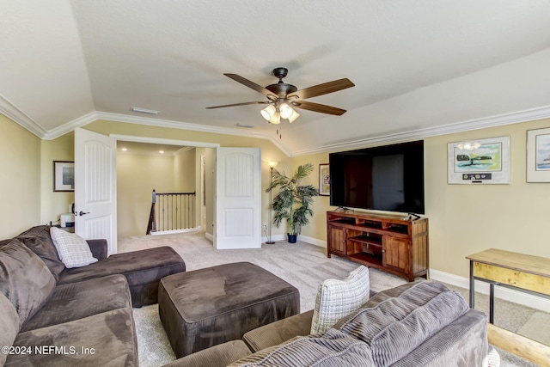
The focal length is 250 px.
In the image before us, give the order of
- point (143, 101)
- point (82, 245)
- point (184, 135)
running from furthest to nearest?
point (184, 135) → point (143, 101) → point (82, 245)

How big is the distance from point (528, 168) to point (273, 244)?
4.23 m

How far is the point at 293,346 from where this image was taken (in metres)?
0.75

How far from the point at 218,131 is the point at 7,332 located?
4.35 m

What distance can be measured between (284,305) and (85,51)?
2753 mm

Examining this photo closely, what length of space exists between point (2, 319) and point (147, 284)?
1433 millimetres

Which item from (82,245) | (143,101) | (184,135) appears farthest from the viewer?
(184,135)

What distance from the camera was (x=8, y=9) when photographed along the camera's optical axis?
4.95ft

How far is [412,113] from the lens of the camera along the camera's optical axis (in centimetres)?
346

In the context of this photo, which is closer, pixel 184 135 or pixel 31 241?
pixel 31 241

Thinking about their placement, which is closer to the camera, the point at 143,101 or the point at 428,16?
the point at 428,16

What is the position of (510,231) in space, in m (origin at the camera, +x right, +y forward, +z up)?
(2.70, 2.87, -0.55)

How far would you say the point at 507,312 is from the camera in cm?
261

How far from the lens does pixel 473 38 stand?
2.02 meters

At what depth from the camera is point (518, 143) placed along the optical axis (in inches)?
110

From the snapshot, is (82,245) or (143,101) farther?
(143,101)

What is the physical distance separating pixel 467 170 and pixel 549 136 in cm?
79

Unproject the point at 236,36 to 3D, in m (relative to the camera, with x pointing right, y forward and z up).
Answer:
(-0.31, 2.03, 1.19)

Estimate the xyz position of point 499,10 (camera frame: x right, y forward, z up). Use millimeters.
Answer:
(1525, 1702, 1172)

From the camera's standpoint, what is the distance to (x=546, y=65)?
2266mm

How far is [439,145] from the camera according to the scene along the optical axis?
3.48m

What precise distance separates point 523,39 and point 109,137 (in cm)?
523

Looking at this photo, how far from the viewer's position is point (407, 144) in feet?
11.7
